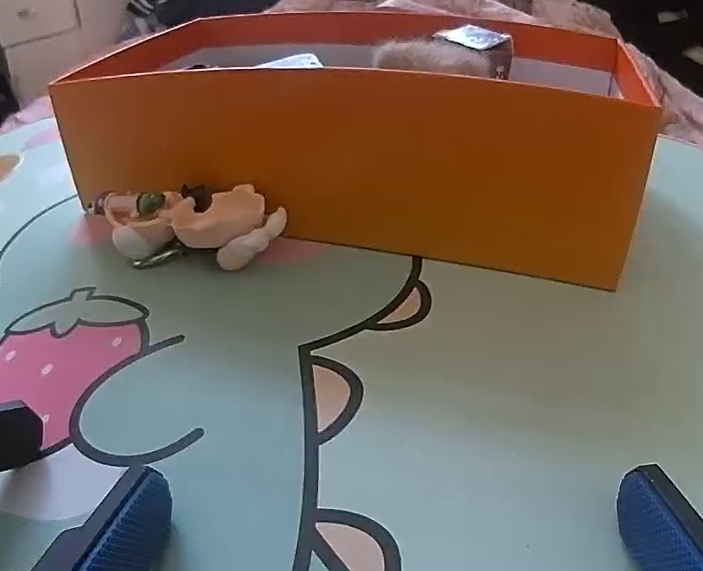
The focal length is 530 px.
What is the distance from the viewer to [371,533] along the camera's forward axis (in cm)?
11.2

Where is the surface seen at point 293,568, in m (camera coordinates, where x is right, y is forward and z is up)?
(-0.014, 0.106, -0.063)

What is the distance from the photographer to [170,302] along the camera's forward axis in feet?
0.590

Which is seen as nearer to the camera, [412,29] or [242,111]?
[242,111]

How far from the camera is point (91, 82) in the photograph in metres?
0.191

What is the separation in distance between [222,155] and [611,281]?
152 millimetres

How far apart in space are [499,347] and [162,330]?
4.29 inches

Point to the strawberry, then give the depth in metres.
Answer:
(50, 354), 0.159 metres

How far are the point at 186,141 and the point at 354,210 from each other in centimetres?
7.2

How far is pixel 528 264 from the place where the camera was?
0.182m

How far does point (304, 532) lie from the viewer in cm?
11.3

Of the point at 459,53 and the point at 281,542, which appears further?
the point at 459,53

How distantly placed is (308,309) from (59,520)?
0.335 feet

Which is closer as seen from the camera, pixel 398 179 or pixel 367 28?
pixel 398 179

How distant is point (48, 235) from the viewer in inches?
8.75

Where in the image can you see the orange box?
(378, 156)

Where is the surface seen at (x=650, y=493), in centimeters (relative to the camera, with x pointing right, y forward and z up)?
(6.0, 8.8, -4.1)

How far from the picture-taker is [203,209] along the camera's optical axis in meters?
0.193

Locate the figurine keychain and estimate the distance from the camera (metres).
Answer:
(197, 221), 0.186 metres

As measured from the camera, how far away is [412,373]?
152 millimetres
